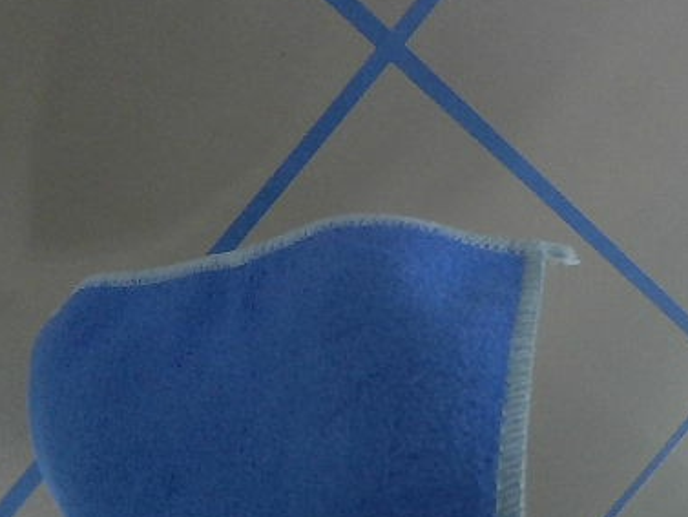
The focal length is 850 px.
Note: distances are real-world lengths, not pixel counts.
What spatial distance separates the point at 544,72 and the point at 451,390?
270 millimetres

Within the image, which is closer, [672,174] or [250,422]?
[250,422]

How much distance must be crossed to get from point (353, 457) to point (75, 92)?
0.213 m

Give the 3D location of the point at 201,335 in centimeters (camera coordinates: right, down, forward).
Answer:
(-4.3, 2.3, 26.2)

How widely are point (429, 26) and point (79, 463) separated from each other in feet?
0.805

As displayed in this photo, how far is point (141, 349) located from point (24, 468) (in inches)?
7.32

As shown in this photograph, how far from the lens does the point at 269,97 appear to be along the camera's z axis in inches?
14.97

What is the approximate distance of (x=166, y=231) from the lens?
0.391 metres

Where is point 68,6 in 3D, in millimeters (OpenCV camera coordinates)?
(-107, -98, 332)

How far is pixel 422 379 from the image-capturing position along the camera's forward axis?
20.9 cm

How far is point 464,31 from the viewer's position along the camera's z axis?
0.403 metres

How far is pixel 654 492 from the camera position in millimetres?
646

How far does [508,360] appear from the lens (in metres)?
0.215

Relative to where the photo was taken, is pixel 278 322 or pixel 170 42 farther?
pixel 170 42

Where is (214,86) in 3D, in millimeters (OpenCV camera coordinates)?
(-56, -74, 369)

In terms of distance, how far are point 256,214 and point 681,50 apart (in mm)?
257

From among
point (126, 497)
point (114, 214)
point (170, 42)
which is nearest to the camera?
point (126, 497)

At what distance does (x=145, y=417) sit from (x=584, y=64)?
301mm

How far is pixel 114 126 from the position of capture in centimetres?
36.0

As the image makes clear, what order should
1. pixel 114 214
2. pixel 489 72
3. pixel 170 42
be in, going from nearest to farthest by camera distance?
pixel 170 42 → pixel 114 214 → pixel 489 72

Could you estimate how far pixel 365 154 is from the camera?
413 millimetres

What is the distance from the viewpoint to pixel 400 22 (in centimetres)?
38.8

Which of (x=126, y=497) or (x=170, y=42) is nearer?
(x=126, y=497)
